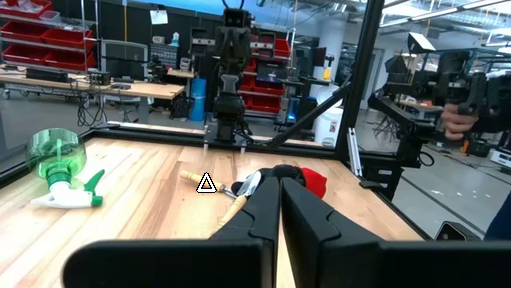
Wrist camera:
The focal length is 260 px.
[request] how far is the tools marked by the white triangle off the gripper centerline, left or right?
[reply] Best guess: 114 mm left.
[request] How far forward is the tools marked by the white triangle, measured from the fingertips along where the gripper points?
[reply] Something like 367 mm.
